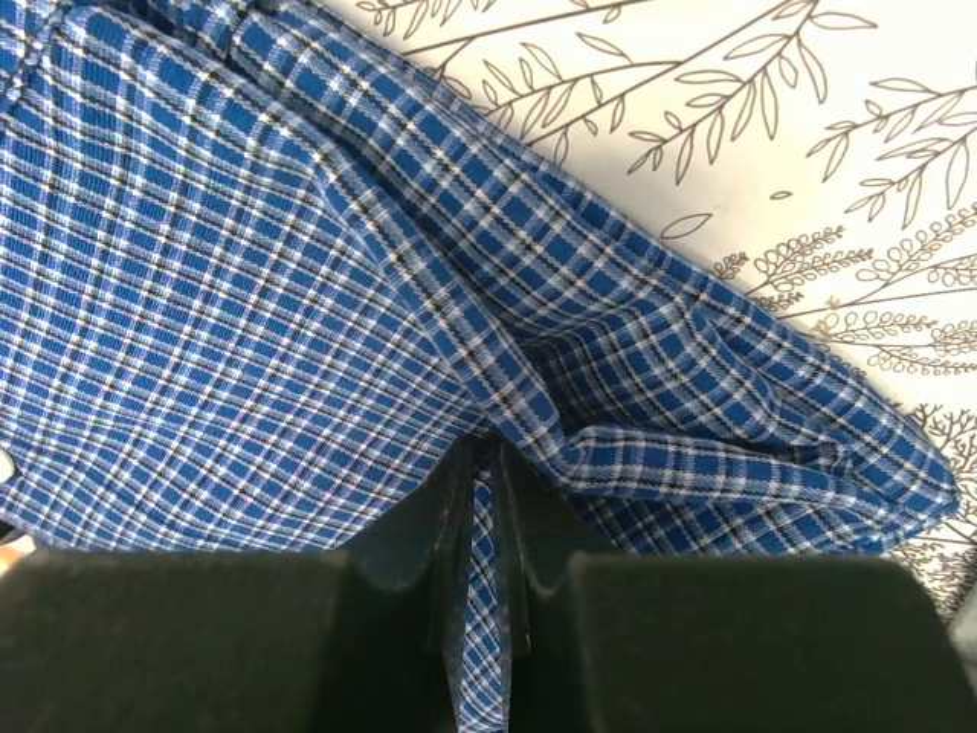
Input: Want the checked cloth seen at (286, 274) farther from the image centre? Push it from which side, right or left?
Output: right
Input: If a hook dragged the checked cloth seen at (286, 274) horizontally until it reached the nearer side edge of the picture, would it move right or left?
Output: left
